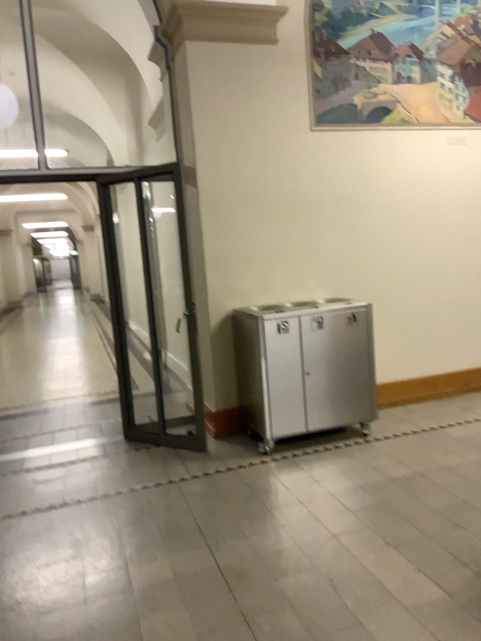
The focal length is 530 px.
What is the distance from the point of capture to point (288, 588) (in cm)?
227

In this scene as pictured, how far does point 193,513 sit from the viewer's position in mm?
3023

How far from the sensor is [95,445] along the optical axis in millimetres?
4242

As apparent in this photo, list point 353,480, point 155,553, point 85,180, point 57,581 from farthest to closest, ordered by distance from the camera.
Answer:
1. point 85,180
2. point 353,480
3. point 155,553
4. point 57,581

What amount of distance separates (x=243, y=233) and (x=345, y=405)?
1533 millimetres

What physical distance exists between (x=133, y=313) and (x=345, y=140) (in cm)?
224

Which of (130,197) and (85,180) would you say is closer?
(85,180)

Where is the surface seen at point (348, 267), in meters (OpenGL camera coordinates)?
(0.92, 0.38, -4.50)

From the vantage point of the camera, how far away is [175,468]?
12.1 ft

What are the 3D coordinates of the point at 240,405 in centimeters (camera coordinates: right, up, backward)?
(1, -75, -432)

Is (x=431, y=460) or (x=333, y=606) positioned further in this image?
(x=431, y=460)

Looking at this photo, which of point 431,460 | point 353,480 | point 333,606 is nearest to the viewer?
point 333,606

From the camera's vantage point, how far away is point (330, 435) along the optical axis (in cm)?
400

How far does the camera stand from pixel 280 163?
13.9ft

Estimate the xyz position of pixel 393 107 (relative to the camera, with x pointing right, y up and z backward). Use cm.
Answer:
(130, 173, -450)

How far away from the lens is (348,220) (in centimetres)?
447

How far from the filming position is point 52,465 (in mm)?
3893

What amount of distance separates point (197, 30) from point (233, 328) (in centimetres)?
224

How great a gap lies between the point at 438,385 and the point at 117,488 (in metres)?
2.97

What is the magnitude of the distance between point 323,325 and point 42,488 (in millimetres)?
2188

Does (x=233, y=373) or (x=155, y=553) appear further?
(x=233, y=373)

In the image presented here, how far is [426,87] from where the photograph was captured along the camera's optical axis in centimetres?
455

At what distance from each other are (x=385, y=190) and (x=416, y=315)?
1130 mm
